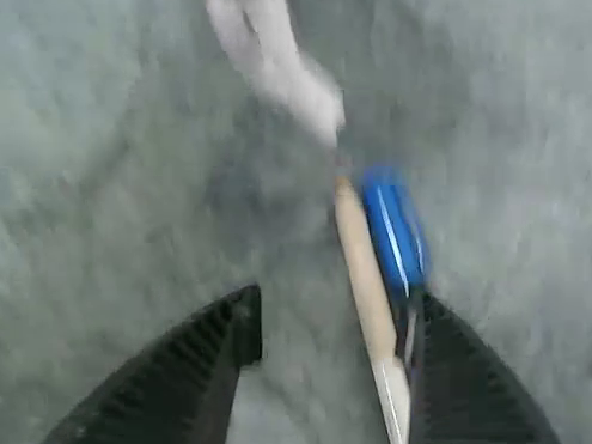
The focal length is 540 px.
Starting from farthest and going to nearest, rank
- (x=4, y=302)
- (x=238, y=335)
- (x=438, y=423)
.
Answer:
(x=4, y=302), (x=238, y=335), (x=438, y=423)

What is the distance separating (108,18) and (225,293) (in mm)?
117

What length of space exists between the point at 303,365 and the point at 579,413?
9.9 centimetres

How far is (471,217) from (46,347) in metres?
0.157

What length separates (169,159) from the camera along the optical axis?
0.653ft

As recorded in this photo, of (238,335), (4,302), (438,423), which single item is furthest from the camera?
(4,302)

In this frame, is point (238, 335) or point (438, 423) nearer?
point (438, 423)

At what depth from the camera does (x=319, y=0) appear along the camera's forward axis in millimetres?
221

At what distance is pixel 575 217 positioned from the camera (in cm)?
20.7

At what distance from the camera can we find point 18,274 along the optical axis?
0.186 meters

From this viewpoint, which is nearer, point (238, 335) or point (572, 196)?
point (238, 335)

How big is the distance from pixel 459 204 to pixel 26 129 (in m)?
0.162

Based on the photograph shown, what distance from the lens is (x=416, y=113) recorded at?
0.212m

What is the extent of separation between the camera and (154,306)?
187 mm

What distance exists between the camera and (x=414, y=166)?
20.7 cm

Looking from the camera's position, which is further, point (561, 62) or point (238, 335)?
point (561, 62)

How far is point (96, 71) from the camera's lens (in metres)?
0.205

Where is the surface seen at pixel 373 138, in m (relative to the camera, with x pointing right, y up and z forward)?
(0.030, 0.033, 0.208)

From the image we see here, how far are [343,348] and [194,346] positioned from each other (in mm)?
92

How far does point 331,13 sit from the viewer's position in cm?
22.0

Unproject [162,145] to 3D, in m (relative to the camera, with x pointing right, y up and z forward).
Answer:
(-0.050, 0.028, 0.200)

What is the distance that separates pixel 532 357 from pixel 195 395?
0.143m

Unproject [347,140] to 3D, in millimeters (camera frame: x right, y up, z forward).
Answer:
(20, 31, 207)
